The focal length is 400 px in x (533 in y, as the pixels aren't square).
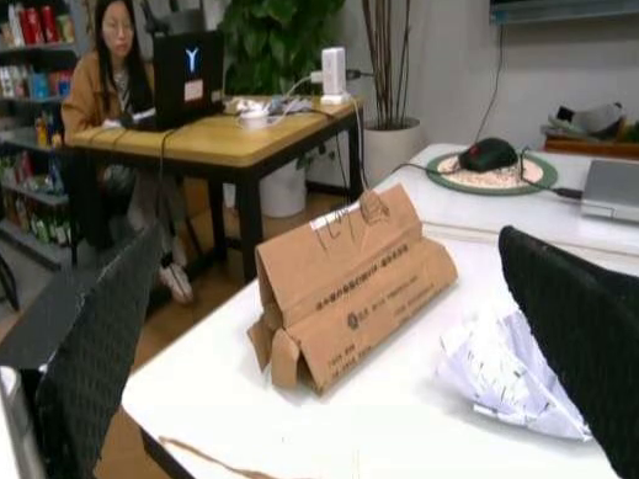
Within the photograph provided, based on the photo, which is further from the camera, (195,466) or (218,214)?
(218,214)

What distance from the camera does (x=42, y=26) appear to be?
2.20m

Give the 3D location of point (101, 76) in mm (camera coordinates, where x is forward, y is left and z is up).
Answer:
(1771, 1016, 569)

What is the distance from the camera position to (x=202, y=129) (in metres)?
1.45

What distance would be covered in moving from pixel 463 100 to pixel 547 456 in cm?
238.8

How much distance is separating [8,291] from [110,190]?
1.12 meters

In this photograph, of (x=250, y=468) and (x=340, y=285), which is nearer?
(x=250, y=468)

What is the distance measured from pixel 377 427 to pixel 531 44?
2336 mm

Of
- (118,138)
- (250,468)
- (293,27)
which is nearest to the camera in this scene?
(250,468)

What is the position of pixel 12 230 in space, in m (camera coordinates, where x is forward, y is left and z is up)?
(2.900, 2.380, 0.049)

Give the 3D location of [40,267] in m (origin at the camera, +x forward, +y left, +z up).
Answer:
(2.589, 1.922, -0.148)

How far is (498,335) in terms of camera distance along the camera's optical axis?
29.8 centimetres

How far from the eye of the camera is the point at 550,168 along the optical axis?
2.408ft

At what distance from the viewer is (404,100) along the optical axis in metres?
2.54

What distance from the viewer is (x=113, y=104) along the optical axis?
6.032 ft

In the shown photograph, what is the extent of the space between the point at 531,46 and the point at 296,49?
4.206 ft

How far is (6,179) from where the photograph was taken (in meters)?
2.75

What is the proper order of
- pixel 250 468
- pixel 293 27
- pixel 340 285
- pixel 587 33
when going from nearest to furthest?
pixel 250 468, pixel 340 285, pixel 587 33, pixel 293 27

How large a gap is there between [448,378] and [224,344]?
21.8 centimetres

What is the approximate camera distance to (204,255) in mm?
2326

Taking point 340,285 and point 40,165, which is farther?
point 40,165

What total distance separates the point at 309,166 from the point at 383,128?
2.736 feet

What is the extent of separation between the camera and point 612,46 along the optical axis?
2.01 metres
